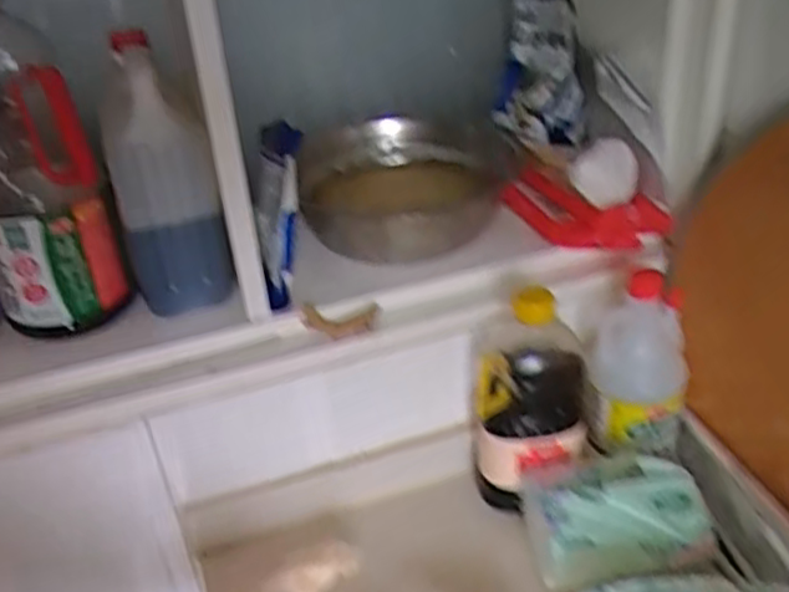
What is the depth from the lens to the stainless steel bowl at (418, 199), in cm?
81.6
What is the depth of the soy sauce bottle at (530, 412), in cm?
73.4
